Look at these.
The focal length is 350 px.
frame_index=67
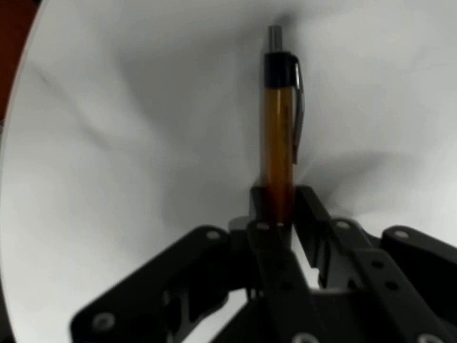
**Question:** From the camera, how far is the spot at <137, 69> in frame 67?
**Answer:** 145 millimeters

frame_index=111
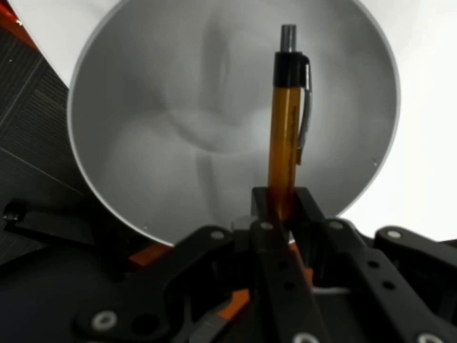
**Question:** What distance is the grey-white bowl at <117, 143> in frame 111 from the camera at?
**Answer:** 197 millimeters

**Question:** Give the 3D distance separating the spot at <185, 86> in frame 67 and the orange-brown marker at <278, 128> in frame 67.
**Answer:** 43 millimeters

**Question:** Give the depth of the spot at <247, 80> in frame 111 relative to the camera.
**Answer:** 229 millimeters

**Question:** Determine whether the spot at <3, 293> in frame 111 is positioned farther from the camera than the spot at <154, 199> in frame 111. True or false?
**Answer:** true

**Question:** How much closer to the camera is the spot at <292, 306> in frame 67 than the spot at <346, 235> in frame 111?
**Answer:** 43 millimeters

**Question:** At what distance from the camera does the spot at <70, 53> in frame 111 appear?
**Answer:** 213 millimeters

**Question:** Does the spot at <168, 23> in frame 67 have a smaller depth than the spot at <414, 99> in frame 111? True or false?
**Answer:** true

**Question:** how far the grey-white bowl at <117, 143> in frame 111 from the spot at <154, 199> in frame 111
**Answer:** 41 millimeters

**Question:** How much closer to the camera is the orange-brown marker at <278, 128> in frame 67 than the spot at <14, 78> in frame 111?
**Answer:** 807 millimeters

